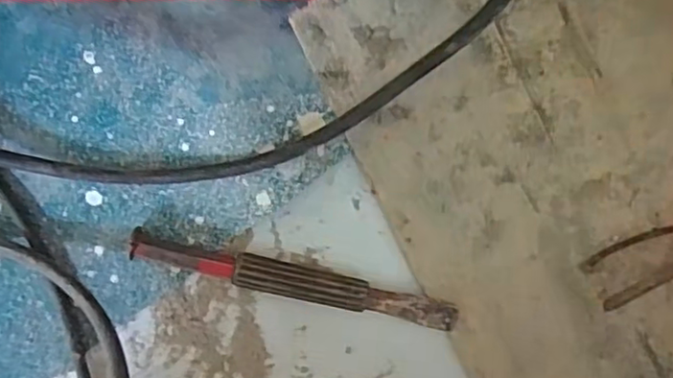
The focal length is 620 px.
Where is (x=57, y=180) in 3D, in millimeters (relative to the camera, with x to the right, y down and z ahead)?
(-171, -5, 377)

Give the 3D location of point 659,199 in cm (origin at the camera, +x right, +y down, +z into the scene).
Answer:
(21.6, 0.7, 41.3)

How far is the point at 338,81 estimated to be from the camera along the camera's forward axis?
1.231 ft

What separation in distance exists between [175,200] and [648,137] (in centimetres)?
30.9

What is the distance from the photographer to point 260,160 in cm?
36.4

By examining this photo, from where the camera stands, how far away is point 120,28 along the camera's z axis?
0.36 meters

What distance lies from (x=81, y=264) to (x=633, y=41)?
377mm

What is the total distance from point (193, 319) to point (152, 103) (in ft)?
0.46

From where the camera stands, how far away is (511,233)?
0.40 m

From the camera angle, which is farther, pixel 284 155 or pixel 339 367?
pixel 339 367

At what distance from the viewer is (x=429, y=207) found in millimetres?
396

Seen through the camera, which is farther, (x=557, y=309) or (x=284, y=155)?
(x=557, y=309)

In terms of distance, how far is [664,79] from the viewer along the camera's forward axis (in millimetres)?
402

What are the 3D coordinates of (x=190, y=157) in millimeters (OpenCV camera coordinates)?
(-90, -19, 380)

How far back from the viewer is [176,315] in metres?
0.39

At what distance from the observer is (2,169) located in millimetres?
372

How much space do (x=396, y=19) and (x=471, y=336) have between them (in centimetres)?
21.0

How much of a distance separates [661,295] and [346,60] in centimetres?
26.6

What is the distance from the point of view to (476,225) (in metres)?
0.40

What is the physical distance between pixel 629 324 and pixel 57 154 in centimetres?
38.7
